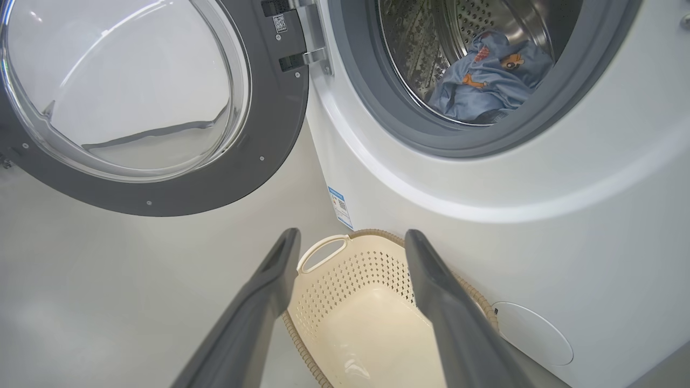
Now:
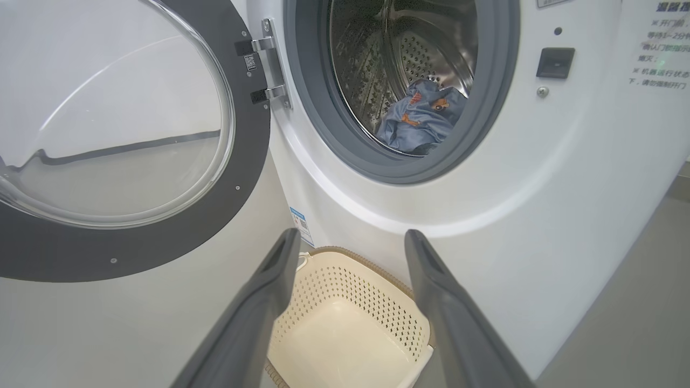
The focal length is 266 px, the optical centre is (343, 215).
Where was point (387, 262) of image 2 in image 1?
[436, 248]
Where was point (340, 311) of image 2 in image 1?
[380, 298]
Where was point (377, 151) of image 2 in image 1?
[430, 121]
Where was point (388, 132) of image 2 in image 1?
[444, 99]
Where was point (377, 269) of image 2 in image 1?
hidden
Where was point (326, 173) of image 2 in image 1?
[370, 148]
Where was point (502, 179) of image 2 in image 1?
[607, 148]
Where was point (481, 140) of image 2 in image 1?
[581, 96]
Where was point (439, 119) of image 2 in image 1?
[511, 79]
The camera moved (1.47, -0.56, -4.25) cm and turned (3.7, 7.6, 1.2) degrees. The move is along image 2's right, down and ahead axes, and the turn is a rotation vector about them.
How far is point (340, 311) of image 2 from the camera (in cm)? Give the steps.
Match in image 1: (380, 298)
Lens distortion: small
Without the rotation = (380, 298) rotated by (-3.7, -7.6, -1.2) degrees = (347, 316)
Disparity in x = 347 - 340 = 7 px, too small to triangulate
Estimated depth ≈ 58.5 cm
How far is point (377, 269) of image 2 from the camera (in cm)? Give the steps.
Match in image 1: hidden, so can't triangulate
Estimated depth ≈ 48.0 cm
